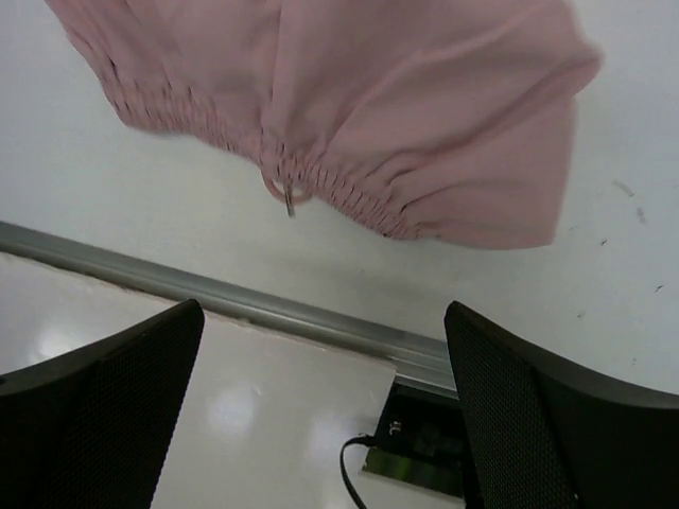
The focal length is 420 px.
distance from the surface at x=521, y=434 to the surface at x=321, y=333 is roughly 257 millimeters
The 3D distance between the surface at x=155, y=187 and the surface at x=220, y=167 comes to 56 millimeters.
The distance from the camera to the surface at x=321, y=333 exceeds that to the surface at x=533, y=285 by 50 millimeters.
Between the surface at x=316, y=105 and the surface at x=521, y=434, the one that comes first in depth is the surface at x=521, y=434.
